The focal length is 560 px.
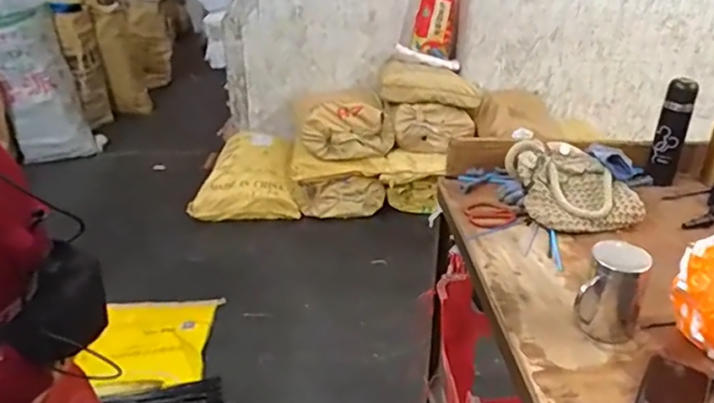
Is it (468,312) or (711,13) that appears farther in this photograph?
(711,13)

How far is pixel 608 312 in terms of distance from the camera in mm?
719

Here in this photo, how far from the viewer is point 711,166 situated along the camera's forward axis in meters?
1.129

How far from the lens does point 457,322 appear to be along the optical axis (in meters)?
1.207

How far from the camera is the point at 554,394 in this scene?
641 mm

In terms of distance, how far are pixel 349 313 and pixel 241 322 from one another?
0.339 m

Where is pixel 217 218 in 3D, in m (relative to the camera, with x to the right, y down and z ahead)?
(-0.560, 0.068, 2.368)

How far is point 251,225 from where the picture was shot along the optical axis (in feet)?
7.884

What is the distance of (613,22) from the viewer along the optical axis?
2.326 metres

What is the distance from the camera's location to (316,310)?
6.147 ft

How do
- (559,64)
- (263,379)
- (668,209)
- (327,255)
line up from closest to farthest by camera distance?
(668,209) < (263,379) < (327,255) < (559,64)

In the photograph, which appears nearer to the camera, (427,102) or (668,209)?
(668,209)

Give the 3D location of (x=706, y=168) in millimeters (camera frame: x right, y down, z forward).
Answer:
(778, -74, 1144)

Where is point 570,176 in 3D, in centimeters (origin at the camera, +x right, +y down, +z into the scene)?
(42.2, -4.9, 105.0)

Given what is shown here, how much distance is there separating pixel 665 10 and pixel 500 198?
186.6 cm

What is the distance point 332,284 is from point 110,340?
27.52 inches

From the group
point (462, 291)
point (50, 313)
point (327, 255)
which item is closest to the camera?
point (50, 313)

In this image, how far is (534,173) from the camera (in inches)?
39.82

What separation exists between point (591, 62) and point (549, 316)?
2.006 m

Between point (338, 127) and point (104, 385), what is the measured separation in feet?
3.932

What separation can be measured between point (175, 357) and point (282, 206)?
2.746 ft

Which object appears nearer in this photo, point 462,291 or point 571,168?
point 571,168

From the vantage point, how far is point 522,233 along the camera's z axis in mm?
965
